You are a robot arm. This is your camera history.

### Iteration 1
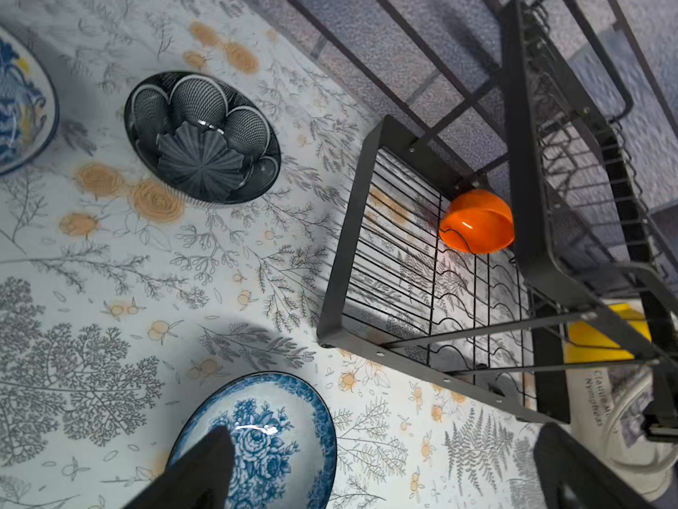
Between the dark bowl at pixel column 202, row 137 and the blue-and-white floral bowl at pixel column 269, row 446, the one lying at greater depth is the dark bowl.

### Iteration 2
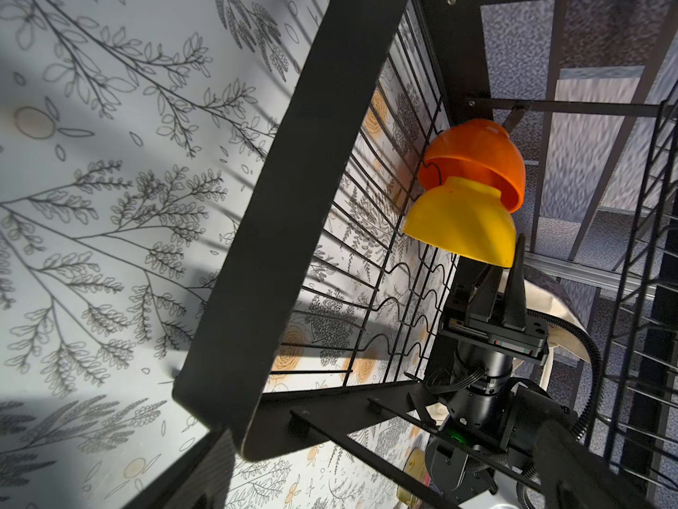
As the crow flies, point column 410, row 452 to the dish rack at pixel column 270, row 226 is 62.2 cm.
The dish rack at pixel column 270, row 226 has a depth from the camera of 14.5 cm.
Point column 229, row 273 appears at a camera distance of 15.1 cm.

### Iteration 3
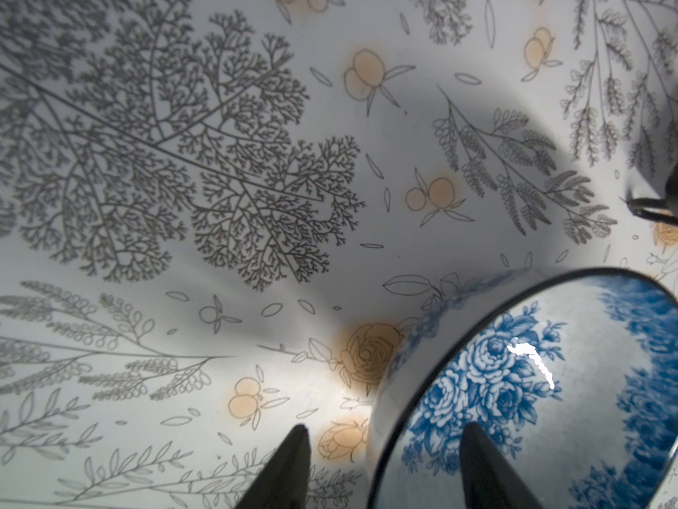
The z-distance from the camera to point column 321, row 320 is 12.0 cm.
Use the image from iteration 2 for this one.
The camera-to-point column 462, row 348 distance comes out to 30.5 cm.
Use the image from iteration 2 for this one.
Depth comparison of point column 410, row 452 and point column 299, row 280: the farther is point column 410, row 452.
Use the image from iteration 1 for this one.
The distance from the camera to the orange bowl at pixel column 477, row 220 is 45.0 cm.
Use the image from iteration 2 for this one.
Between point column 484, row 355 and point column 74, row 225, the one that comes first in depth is point column 74, row 225.
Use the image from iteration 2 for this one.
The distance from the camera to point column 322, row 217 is 12.9 cm.
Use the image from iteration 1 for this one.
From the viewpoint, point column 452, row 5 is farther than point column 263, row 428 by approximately 10.6 cm.
